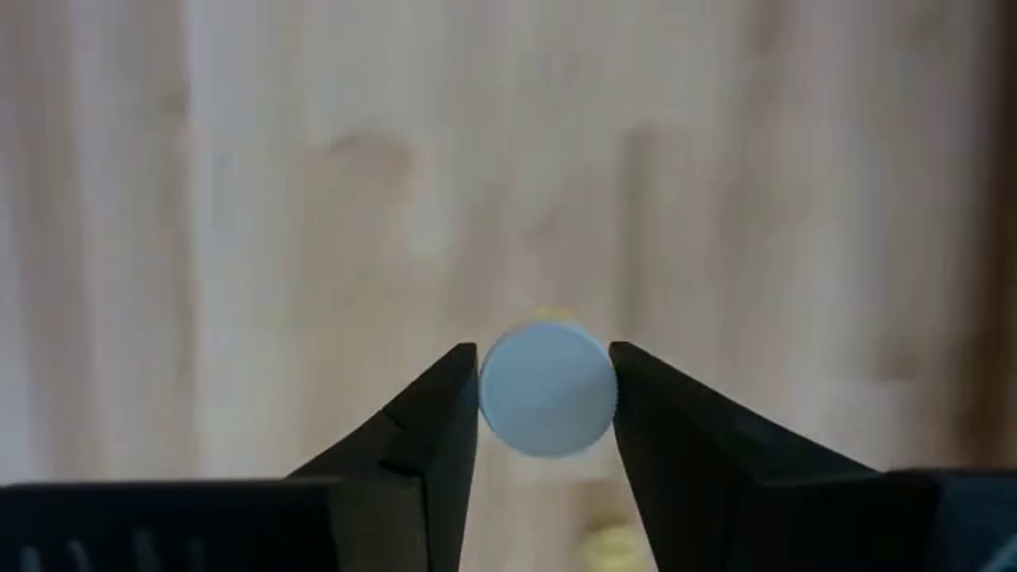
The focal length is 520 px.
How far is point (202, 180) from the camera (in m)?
0.210
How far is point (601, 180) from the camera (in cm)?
21.7
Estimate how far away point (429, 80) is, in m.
0.211
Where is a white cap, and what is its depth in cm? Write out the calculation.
Pixel: (547, 390)
Endpoints: (498, 338), (598, 438)
Span in pixels = sqrt((598 - 498)**2 + (438 - 338)**2) = 141 px
Real span ~ 2.7 cm
Depth = focal length * real span / span in pixels = 520 * 2.7 / 141 = 10.0 cm
